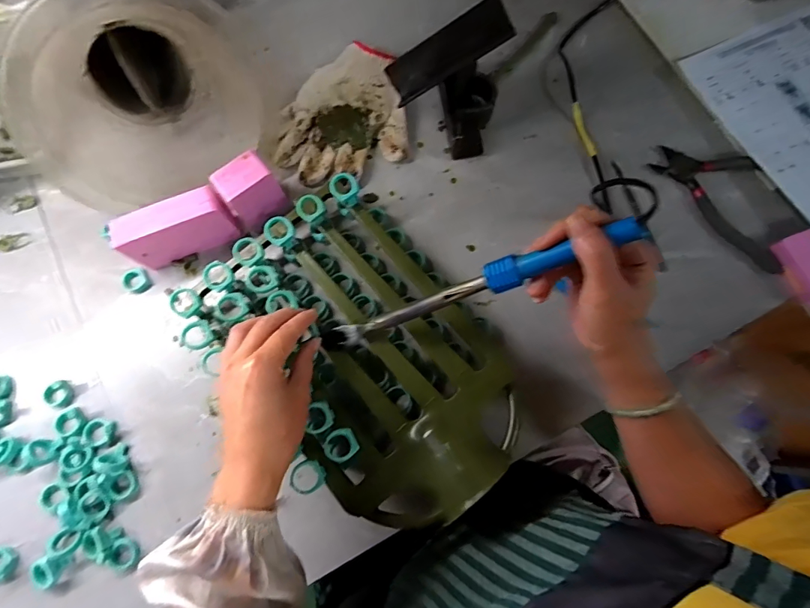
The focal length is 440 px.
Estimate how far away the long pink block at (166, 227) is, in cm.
45.7
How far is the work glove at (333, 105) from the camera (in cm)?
52.4
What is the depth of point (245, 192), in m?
0.441
